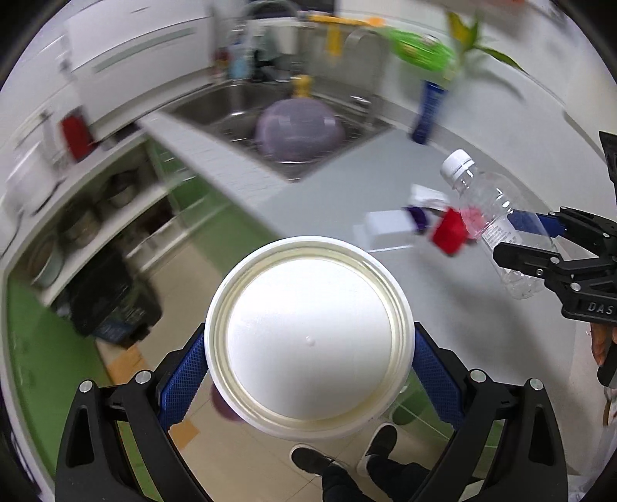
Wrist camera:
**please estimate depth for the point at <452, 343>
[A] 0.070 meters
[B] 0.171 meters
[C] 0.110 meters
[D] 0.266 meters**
D

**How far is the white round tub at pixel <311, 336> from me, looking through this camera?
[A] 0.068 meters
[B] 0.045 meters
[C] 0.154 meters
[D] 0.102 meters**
D

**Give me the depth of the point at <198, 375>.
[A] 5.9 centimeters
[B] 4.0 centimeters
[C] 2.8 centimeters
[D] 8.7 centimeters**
D

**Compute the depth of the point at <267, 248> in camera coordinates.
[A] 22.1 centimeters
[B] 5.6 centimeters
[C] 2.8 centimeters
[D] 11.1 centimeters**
D

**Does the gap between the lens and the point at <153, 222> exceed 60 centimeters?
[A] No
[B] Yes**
B

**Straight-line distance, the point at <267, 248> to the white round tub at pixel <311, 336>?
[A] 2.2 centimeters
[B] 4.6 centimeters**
B

